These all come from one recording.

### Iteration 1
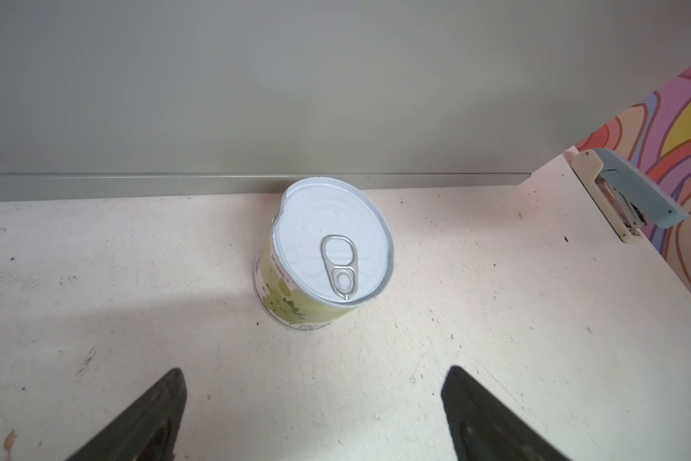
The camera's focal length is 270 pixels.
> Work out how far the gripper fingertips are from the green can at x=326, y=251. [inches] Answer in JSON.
{"value_in": 2.6}

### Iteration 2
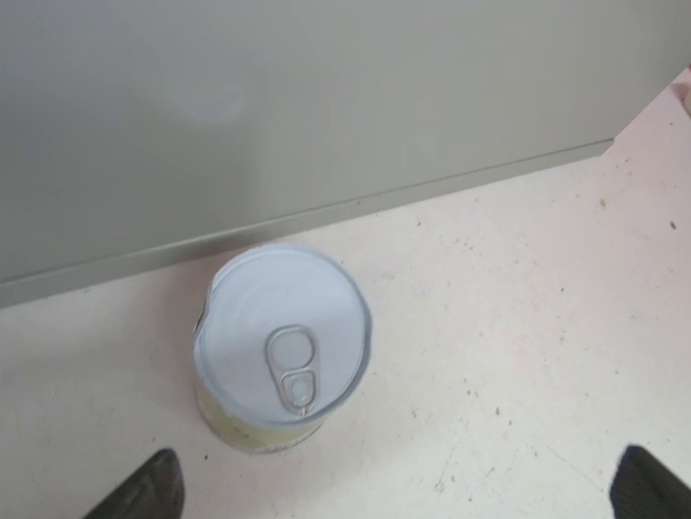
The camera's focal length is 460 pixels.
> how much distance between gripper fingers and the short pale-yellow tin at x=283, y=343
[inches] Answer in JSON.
{"value_in": 4.2}
